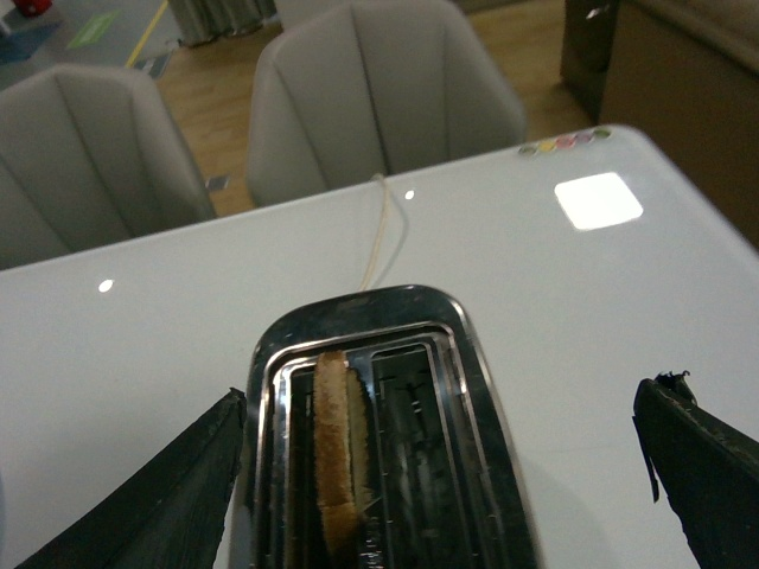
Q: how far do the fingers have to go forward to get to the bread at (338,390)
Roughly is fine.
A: Estimated 11 cm.
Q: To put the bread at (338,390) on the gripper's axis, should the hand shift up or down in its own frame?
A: It's down in the gripper's frame.
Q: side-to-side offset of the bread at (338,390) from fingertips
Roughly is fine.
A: Estimate: 3 cm to the left.
